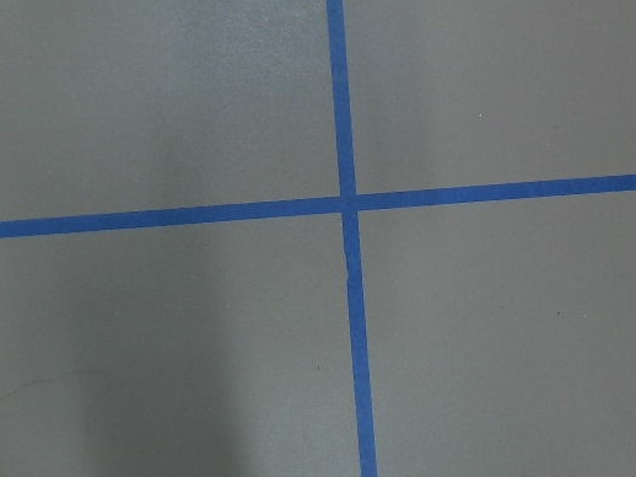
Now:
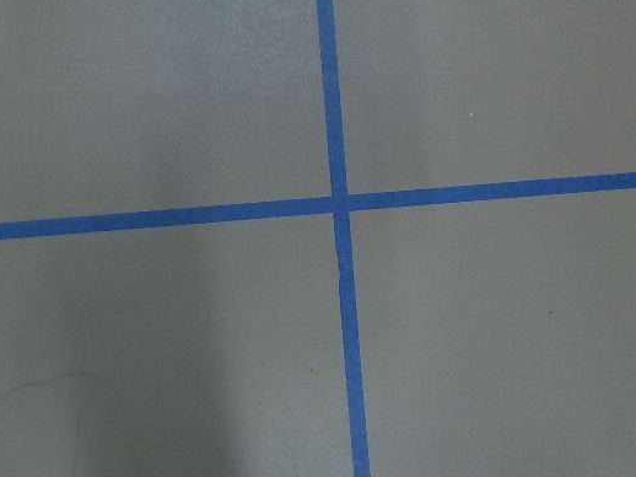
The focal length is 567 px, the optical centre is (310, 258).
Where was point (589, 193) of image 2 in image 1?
[598, 194]
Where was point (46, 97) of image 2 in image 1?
[56, 96]
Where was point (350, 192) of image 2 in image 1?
[359, 192]
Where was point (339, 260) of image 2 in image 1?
[347, 259]
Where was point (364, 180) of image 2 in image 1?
[372, 180]
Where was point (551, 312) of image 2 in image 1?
[559, 313]
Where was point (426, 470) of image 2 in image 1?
[433, 469]
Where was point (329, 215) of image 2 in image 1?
[338, 215]
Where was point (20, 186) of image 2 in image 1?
[30, 184]
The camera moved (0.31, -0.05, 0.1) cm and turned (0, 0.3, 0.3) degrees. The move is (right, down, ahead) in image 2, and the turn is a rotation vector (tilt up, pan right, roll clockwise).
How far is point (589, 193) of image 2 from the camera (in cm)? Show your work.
Same point in image 1: (598, 194)
Lens distortion: small
With the camera's turn undone = (598, 194) rotated by (0, -0.3, -0.3) degrees = (594, 193)
Shift in x = 594 - 589 = 5 px, too small to triangulate
Depth ≈ 34.7 cm
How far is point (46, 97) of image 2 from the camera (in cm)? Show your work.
Same point in image 1: (56, 96)
Lens distortion: small
With the camera's turn undone = (56, 96) rotated by (0, -0.3, -0.3) degrees = (52, 97)
Shift in x = 52 - 46 = 6 px, too small to triangulate
Depth ≈ 33.6 cm
